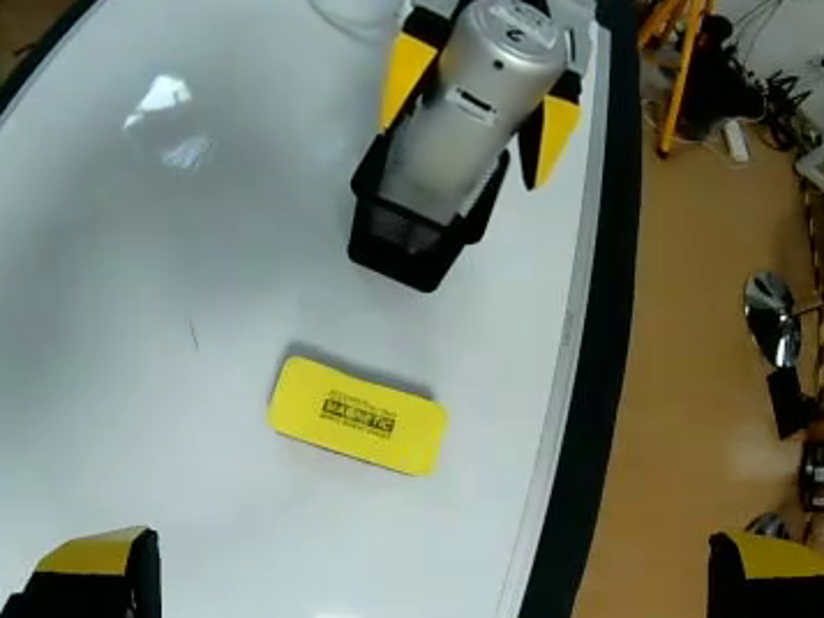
Physically, the yellow eraser at 363,420 is about 10.6 centimeters in length.
The true width of the yellow eraser at 363,420 is 4.6 centimeters.
From the look of it, the yellow eraser at 363,420 is 29.5 centimeters from the camera.
